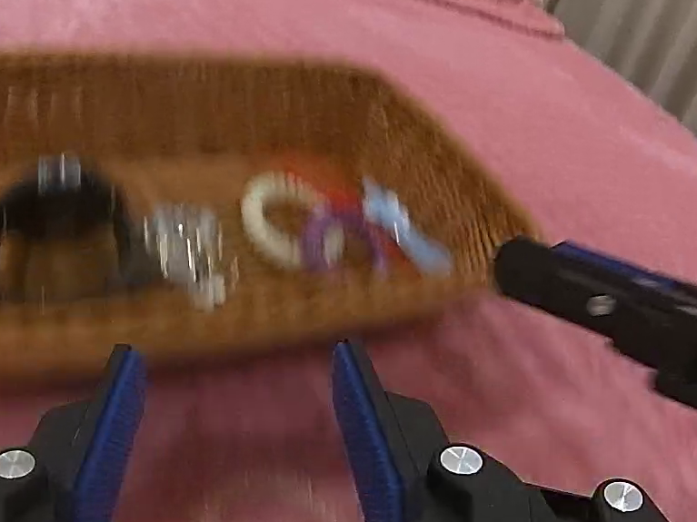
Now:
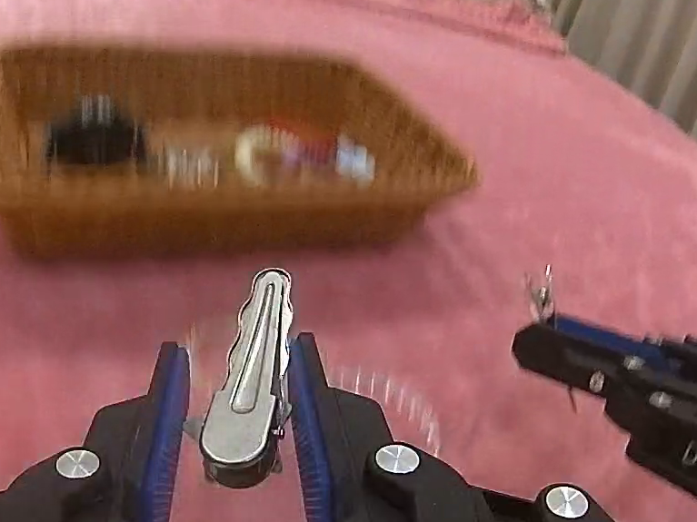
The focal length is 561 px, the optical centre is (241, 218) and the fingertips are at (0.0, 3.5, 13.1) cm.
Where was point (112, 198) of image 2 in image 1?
[90, 343]
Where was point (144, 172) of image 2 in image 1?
[126, 248]
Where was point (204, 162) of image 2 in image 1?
[204, 229]
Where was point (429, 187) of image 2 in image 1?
[480, 250]
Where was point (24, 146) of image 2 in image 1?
out of view
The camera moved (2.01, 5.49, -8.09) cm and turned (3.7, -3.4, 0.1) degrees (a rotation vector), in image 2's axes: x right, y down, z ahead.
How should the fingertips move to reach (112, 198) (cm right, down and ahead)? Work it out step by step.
In image 1: (90, 343)
Lens distortion: small
Without the rotation = (90, 343) rotated by (-3.7, 3.4, -0.1) degrees = (123, 380)
Parallax in y = 380 - 198 = 182 px
Pixels from centre = 380 - 218 = 162 px
Depth = (focal length × move down - pixels from centre × move ahead) / parallax = (561 × 5.49 - 162 × (-8.09)) / 182 = (3079.89 - (-1310.58)) / 182 = 4390.47 / 182 = 24.1 cm
Right of the camera ≈ -5.7 cm
Down from the camera ≈ -0.9 cm
Offset = (right, down, depth) - fingertips = (-5.7, -0.9, 24.1) - (0.0, 3.5, 13.1) = (-5.7, -4.4, 11.0) cm
If I closed now, would that point be between the fingertips? no
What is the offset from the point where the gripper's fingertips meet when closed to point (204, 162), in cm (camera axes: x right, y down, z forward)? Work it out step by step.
In image 1: (204, 229)
Lens distortion: small
Without the rotation = (204, 229) rotated by (-3.7, 3.4, -0.1) degrees = (237, 265)
Parallax in y = 265 - 162 = 103 px
Pixels from centre = 265 - 218 = 47 px
Depth = (focal length × move down - pixels from centre × move ahead) / parallax = (561 × 5.49 - 47 × (-8.09)) / 103 = (3079.89 - (-380.23)) / 103 = 3460.12 / 103 = 33.6 cm
Right of the camera = (x - centre x) × depth / focal length = (204 - 241) × 33.6 / 561 = -2.2 cm
Down from the camera = (y - centre y) × depth / focal length = (162 - 218) × 33.6 / 561 = -3.4 cm
Offset = (right, down, depth) - fingertips = (-2.2, -3.4, 33.6) - (0.0, 3.5, 13.1) = (-2.2, -6.9, 20.5) cm
If I closed now, would that point be between the fingertips? no
